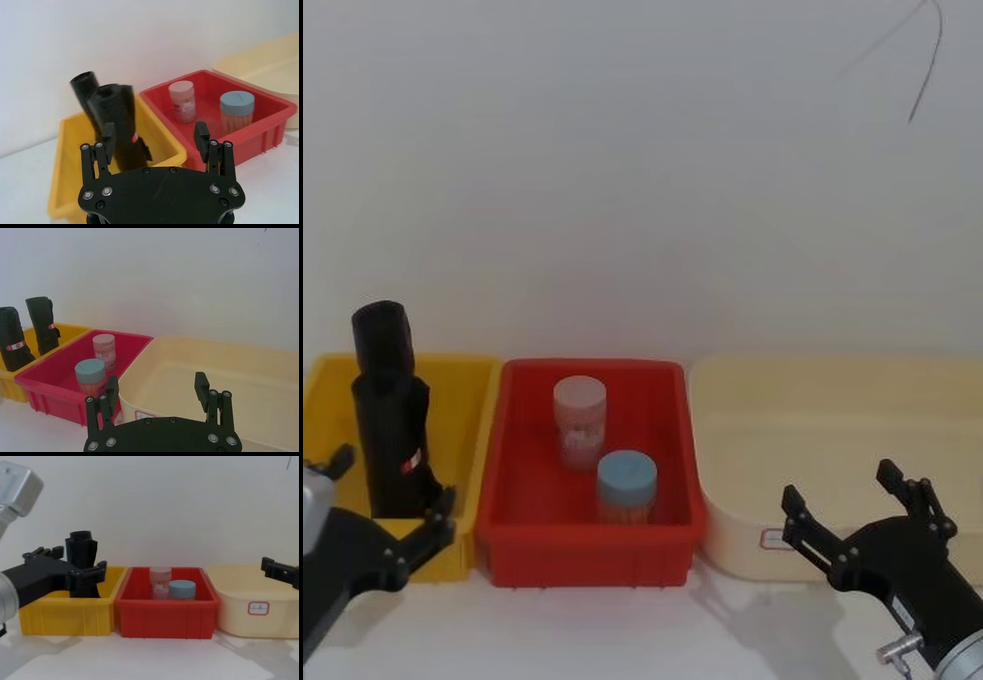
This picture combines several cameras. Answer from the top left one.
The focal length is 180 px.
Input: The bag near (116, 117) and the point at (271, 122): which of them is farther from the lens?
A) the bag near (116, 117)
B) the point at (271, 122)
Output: B
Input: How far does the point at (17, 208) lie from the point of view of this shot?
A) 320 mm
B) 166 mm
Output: A
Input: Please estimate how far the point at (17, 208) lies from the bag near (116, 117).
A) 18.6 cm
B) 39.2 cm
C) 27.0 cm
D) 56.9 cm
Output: C
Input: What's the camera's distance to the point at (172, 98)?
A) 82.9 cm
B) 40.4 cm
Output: B
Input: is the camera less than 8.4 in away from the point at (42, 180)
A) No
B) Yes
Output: A
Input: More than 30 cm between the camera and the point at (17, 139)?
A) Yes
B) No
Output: A
